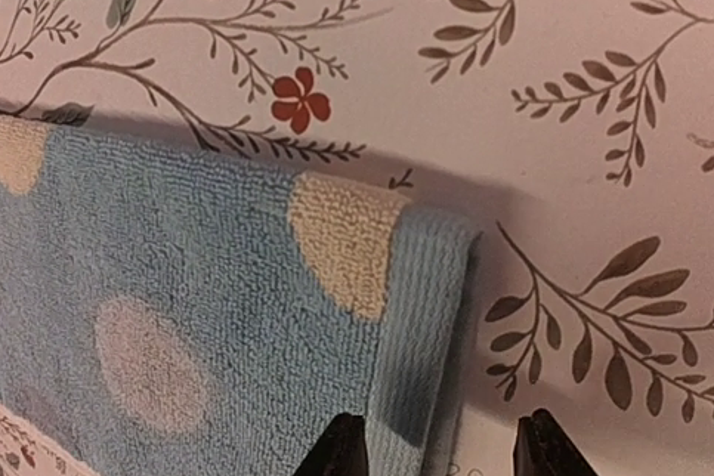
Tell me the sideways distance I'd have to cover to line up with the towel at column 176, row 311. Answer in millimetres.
68 mm to the left
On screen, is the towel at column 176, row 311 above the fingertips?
yes
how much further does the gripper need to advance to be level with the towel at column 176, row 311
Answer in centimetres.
~2.9 cm
